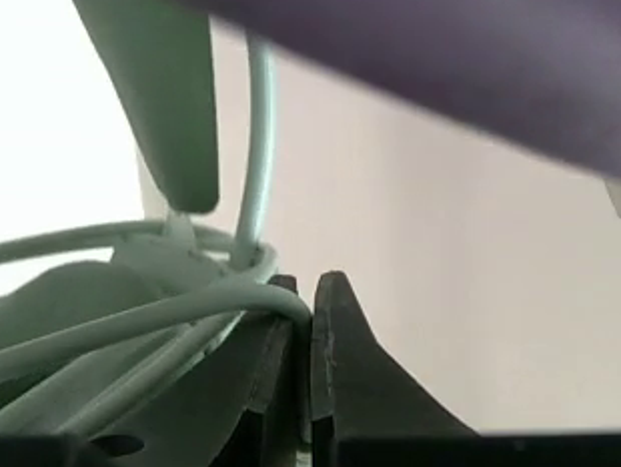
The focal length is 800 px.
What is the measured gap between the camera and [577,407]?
0.60 metres

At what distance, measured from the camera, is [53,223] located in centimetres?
59.2

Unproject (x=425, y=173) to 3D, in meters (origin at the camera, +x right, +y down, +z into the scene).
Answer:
(0.087, -0.046, 0.593)

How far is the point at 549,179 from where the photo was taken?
55.3 cm

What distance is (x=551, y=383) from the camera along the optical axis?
1.981 feet

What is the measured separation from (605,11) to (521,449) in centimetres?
3.2

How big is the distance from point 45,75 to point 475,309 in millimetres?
364

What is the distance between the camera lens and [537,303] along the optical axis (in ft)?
1.93

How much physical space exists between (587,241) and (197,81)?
0.45 m

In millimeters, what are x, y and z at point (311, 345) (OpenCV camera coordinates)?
(0, 15, 110)

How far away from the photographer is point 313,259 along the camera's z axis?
0.66 m

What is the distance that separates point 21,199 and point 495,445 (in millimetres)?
569

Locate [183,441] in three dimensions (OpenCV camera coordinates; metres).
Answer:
(-0.012, 0.019, 0.075)

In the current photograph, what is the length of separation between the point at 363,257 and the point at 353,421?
564mm

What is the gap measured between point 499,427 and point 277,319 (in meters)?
0.56

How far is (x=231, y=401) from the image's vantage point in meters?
0.09

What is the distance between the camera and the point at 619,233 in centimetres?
54.3

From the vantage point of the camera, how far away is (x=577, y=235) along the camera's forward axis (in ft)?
1.83
